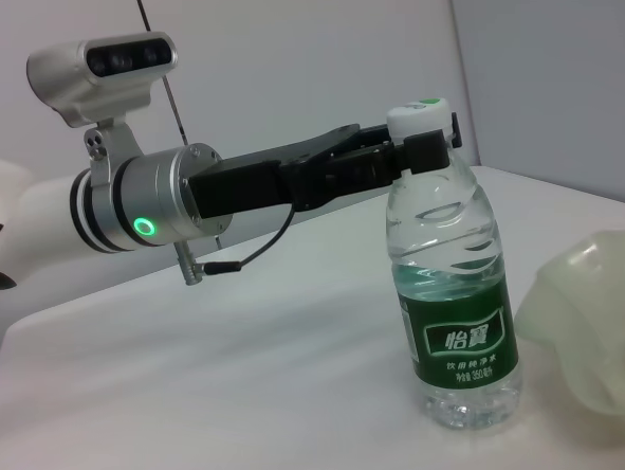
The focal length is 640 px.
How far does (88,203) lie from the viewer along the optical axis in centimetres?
38.7

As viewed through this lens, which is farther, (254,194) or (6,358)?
(6,358)

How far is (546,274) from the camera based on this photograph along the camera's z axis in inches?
14.88

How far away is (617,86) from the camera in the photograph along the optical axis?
1.867 ft

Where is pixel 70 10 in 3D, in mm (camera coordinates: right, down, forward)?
(-245, -228, 662)

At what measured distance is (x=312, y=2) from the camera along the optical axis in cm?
72.6

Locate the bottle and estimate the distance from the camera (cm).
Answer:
(455,299), 31.9 cm

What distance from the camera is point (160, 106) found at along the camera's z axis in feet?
2.350

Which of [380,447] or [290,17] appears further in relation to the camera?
[290,17]

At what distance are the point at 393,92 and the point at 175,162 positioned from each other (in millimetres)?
470

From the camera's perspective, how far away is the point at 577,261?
0.399 meters

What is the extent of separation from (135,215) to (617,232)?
0.299 meters

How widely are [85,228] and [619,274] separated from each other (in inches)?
13.00

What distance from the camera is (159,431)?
1.391ft

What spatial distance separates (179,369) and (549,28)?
18.45 inches

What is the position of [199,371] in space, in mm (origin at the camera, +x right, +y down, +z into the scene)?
(-85, 103, 486)

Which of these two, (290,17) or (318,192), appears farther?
(290,17)

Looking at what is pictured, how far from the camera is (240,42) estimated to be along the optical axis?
0.717m
